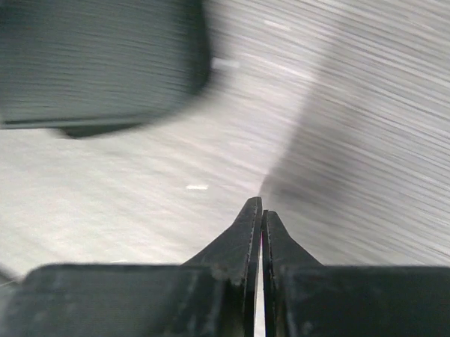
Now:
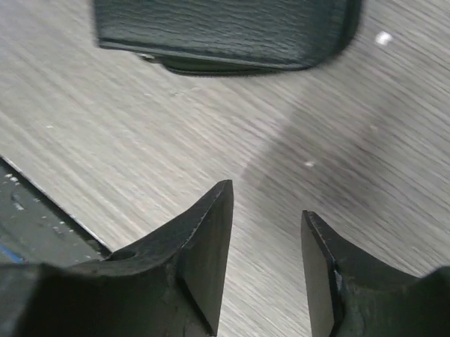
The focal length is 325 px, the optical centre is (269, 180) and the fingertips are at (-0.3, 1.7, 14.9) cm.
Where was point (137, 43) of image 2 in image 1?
[34, 121]
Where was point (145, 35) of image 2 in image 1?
[36, 113]
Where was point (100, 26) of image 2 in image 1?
[3, 113]
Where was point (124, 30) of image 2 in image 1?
[19, 112]
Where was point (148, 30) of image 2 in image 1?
[37, 108]
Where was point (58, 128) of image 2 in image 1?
out of view
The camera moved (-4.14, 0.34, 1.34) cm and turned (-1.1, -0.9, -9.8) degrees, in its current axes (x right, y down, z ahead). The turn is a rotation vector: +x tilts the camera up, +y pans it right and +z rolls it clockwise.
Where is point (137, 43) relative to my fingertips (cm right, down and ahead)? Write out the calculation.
Same point in image 1: (34, 121)
Lens distortion: small
With the camera's turn undone = (34, 121) rotated by (1.1, 0.9, 9.8) degrees = (54, 77)
Parallax in x = 54 − 137 = -83 px
Pixels from centre = 54 − 269 = -215 px
Depth = (focal length × move right − pixels from centre × move ahead) ÷ parallax = (325 × (-4.14) − (-215) × 1.34) ÷ (-83) = (-1345.5 − (-288.1)) ÷ (-83) = -1057.4 ÷ (-83) = 12.7 cm
Right of the camera = (x − centre x) × depth ÷ focal length = (137 − 269) × 12.7 ÷ 325 = -5.2 cm
Down from the camera = (y − centre y) × depth ÷ focal length = (43 − 180) × 12.7 ÷ 325 = -5.4 cm
Offset = (right, down, depth) − fingertips = (-5.2, -5.4, 12.7) − (-0.3, 1.7, 14.9) = (-4.9, -7.1, -2.2) cm
Between the fingers? no
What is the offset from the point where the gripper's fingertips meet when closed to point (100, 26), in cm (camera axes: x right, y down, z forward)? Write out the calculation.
Same point in image 1: (3, 113)
Lens distortion: small
With the camera's turn undone = (3, 113) rotated by (1.1, 0.9, 9.8) degrees = (26, 64)
Parallax in x = 26 − 100 = -74 px
Pixels from centre = 26 − 269 = -243 px
Depth = (focal length × move right − pixels from centre × move ahead) ÷ parallax = (325 × (-4.14) − (-243) × 1.34) ÷ (-74) = (-1345.5 − (-325.62)) ÷ (-74) = -1019.88 ÷ (-74) = 13.8 cm
Right of the camera = (x − centre x) × depth ÷ focal length = (100 − 269) × 13.8 ÷ 325 = -7.2 cm
Down from the camera = (y − centre y) × depth ÷ focal length = (26 − 180) × 13.8 ÷ 325 = -6.5 cm
Offset = (right, down, depth) − fingertips = (-7.2, -6.5, 13.8) − (-0.3, 1.7, 14.9) = (-6.9, -8.2, -1.1) cm
Between the fingers? no
